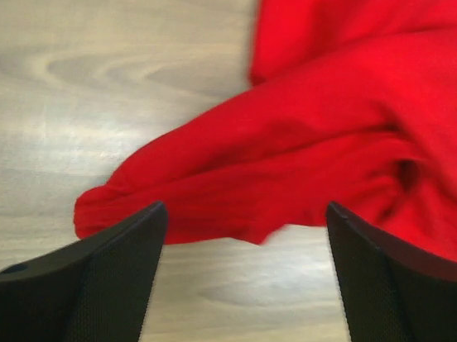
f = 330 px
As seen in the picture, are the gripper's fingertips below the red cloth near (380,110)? yes
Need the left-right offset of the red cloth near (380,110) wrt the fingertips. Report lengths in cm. 8.5 to the right
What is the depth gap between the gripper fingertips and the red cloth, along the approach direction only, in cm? 8.0
